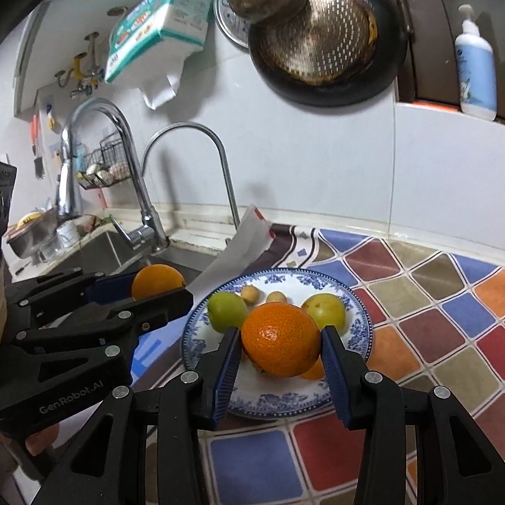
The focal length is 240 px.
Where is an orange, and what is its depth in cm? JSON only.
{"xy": [280, 337], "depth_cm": 10.4}
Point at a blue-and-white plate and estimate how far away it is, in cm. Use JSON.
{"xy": [258, 395], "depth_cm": 20.1}
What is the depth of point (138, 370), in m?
0.25
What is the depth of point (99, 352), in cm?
7.2
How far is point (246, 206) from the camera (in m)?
0.46
